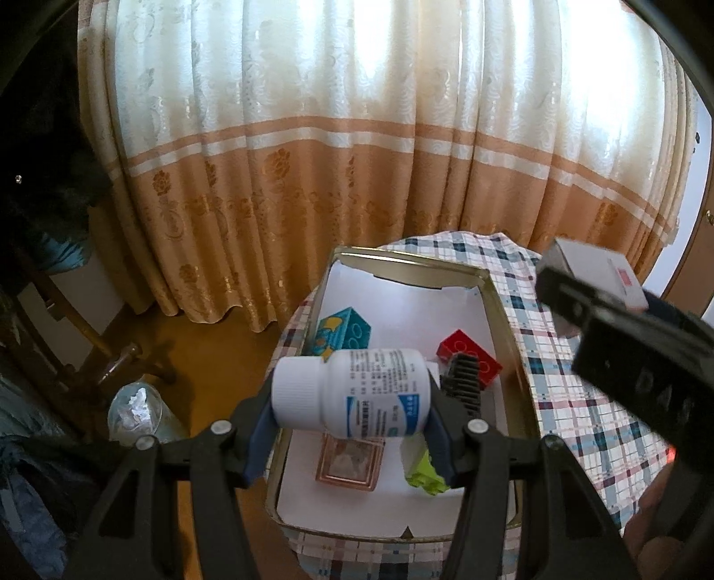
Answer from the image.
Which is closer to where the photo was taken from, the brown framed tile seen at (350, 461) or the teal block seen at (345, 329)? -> The brown framed tile.
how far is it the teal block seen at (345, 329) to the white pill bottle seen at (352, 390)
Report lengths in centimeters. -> Approx. 13.0 centimeters.
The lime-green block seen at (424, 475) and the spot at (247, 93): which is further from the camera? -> The spot at (247, 93).
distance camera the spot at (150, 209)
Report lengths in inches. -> Approx. 25.9 inches.
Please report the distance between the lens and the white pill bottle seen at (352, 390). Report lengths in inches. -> Approx. 3.4 inches.
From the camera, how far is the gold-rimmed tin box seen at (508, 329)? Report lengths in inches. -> Approx. 9.6 inches.
